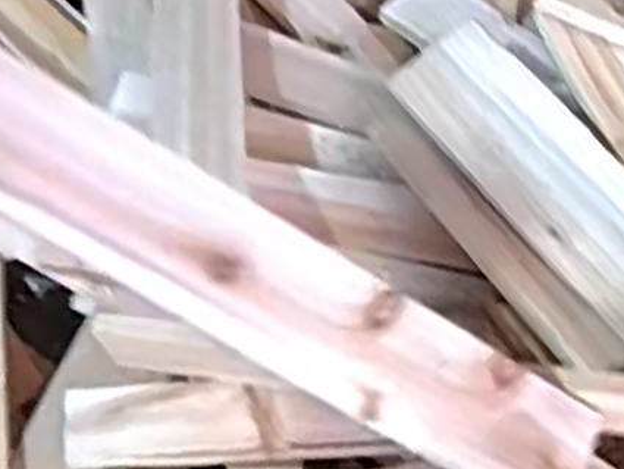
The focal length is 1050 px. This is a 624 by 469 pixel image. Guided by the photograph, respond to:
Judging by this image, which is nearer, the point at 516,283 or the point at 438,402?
the point at 438,402

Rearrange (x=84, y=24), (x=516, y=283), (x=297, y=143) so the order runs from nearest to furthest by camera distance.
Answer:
(x=516, y=283)
(x=297, y=143)
(x=84, y=24)

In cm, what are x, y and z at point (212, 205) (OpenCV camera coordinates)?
(-4.4, -1.3, 47.4)

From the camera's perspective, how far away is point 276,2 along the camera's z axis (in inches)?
31.30

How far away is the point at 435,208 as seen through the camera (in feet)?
2.277

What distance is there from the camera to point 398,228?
2.320 ft

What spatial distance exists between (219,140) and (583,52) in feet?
0.842

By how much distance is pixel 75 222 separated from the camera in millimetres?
468

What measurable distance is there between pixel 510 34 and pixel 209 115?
0.727 feet

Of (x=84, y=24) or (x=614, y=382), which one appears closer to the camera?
(x=614, y=382)

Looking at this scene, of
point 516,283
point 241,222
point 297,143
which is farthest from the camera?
point 297,143

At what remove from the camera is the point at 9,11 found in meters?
0.933

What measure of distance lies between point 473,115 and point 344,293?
0.226 meters

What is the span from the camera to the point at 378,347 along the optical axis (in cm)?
52.3

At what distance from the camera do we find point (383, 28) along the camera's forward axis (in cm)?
74.9

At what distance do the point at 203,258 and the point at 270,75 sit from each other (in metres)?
0.285

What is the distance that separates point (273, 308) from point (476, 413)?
5.09 inches

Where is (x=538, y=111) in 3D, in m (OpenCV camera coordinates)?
(0.150, -0.082, 0.689)

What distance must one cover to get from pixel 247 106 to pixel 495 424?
312 millimetres

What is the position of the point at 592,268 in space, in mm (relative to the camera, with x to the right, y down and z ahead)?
(174, 21, 641)

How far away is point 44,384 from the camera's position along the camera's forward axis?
2.493 ft

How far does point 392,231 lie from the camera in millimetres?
708

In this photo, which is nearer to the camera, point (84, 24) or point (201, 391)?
point (201, 391)
